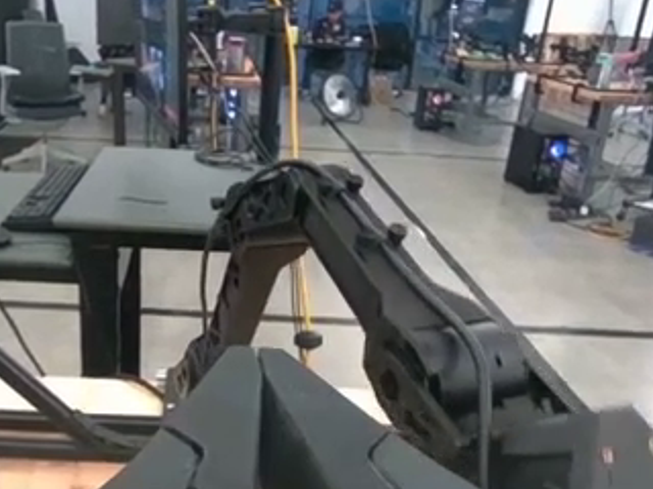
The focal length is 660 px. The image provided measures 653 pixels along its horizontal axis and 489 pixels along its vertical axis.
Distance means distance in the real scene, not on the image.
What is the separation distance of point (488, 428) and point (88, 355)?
1087mm

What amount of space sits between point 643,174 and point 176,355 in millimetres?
4162

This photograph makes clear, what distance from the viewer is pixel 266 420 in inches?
3.48

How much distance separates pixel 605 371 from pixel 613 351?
0.681 ft

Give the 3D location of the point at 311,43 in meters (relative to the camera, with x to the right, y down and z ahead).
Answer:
(-0.187, -2.053, 6.892)

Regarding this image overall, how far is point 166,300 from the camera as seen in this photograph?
308.3cm

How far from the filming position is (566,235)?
15.596 feet

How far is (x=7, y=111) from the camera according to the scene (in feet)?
15.350

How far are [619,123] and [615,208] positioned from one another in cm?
85.2

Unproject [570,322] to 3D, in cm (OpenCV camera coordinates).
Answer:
(115.6, 38.6, 346.6)

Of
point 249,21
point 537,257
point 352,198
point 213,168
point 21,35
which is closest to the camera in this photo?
point 352,198

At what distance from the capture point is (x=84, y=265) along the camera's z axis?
1191 millimetres

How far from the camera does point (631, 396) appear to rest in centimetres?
286.7

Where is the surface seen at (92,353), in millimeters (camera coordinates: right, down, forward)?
(-467, 219, 1258)

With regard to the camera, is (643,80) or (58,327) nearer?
(58,327)

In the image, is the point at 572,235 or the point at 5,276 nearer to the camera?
the point at 5,276

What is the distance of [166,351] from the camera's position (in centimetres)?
263.1

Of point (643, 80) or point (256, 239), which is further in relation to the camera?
point (643, 80)

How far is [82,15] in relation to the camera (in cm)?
566.6

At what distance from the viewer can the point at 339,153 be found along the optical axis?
641.2 cm

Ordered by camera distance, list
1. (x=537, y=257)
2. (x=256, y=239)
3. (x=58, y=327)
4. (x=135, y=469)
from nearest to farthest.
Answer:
1. (x=135, y=469)
2. (x=256, y=239)
3. (x=58, y=327)
4. (x=537, y=257)

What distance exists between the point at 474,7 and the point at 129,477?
24.181ft

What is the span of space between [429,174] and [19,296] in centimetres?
390.4
